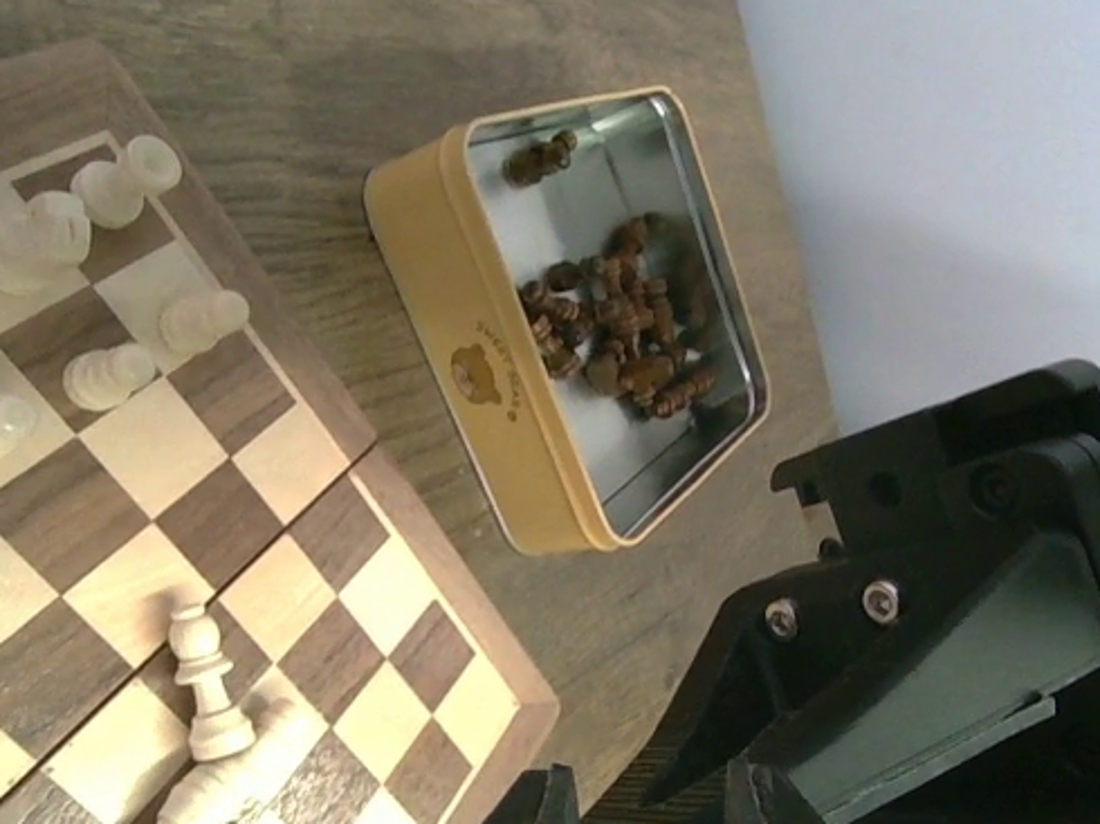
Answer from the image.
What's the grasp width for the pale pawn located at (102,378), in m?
0.014 m
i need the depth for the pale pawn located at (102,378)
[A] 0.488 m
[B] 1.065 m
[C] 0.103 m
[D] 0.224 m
[D] 0.224 m
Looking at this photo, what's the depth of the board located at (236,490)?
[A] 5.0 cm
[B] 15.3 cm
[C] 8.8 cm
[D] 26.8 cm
[D] 26.8 cm
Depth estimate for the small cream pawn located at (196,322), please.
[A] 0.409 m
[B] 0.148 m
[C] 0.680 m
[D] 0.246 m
[D] 0.246 m
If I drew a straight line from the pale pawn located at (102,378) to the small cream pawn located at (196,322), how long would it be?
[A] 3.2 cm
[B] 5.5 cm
[A] 3.2 cm
